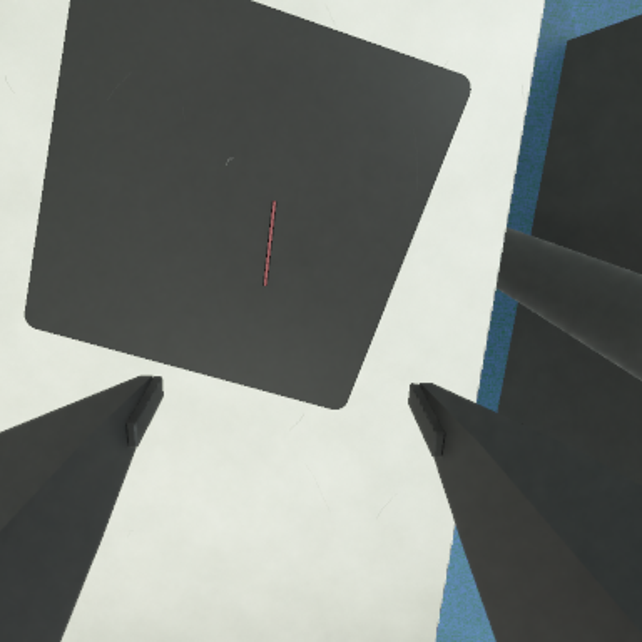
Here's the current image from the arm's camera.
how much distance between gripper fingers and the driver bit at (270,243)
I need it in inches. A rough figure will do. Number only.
10
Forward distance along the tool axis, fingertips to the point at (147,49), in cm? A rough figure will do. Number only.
25
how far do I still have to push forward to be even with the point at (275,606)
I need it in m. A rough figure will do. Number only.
0.25
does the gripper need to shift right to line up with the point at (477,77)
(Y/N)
Y
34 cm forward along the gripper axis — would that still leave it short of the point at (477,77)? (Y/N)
N
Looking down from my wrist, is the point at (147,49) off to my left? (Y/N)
Y
